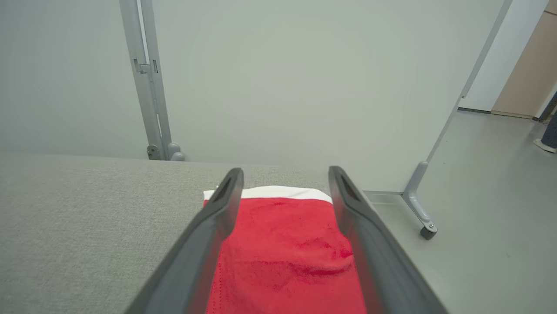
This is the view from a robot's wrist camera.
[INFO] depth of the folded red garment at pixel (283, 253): 0.185 m
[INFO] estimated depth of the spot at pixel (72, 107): 0.640 m
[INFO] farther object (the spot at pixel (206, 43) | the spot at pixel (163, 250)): the spot at pixel (206, 43)
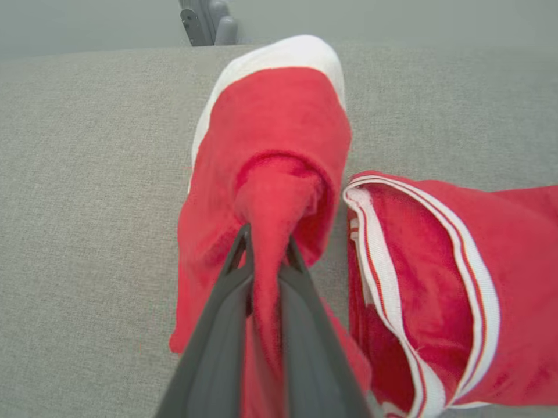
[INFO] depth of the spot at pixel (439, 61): 0.313 m
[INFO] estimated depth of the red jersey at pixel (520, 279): 0.184 m
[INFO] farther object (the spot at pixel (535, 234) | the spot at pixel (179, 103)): the spot at pixel (179, 103)
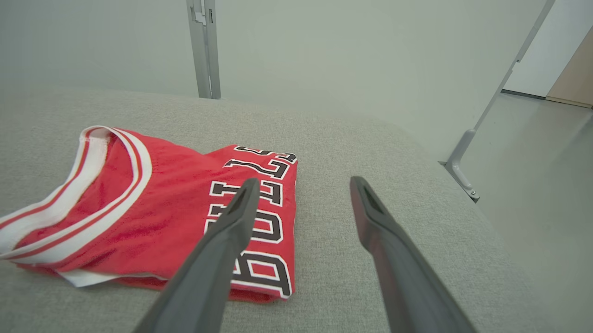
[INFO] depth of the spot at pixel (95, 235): 0.159 m
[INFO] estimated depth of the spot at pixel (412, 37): 0.678 m
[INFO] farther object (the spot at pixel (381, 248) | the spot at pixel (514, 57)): the spot at pixel (514, 57)
